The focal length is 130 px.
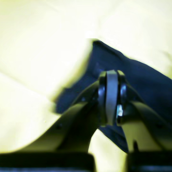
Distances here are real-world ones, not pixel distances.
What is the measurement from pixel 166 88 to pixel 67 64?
0.822 ft

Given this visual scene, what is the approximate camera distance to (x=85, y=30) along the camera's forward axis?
1.134 feet

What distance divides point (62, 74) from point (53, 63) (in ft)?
0.107

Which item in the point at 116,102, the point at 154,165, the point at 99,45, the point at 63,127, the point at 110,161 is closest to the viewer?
the point at 154,165

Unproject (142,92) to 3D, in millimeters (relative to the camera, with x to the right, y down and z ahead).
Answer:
(136, 15, 295)

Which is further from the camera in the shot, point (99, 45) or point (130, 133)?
point (99, 45)

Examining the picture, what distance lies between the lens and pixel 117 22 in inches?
14.56

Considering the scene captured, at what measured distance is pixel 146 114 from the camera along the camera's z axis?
0.070 metres

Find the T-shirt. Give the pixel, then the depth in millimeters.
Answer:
(152, 93), 295 millimeters

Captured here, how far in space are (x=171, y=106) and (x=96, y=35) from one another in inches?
10.37

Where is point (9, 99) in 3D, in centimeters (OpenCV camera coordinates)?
(-14.0, 2.5, 27.0)

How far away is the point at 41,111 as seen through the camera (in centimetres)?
26.3

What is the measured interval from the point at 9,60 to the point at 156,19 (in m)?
0.431

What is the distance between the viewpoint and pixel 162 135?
0.180ft

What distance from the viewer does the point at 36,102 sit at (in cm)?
26.9

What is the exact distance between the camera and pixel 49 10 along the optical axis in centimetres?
35.9

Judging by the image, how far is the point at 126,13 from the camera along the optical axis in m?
0.387

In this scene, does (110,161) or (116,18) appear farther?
(116,18)
